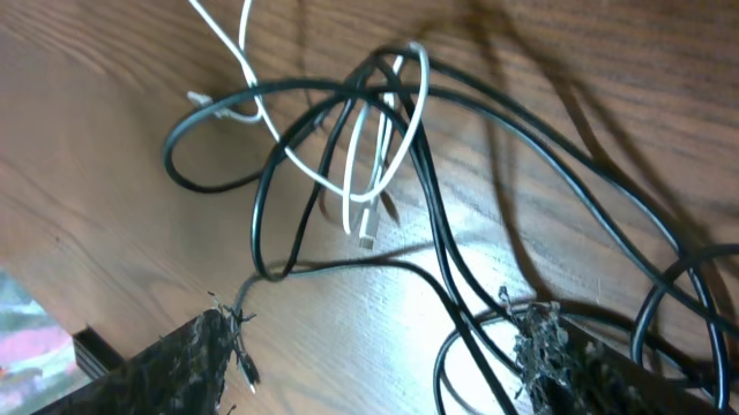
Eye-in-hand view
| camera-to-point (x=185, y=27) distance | 278 mm. |
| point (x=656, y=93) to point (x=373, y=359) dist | 226 mm. |
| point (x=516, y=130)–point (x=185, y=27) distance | 250 mm. |
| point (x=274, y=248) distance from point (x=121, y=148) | 208 mm. |
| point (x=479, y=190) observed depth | 197 mm. |
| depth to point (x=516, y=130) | 178 mm. |
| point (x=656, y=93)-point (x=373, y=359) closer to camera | Point (x=656, y=93). |
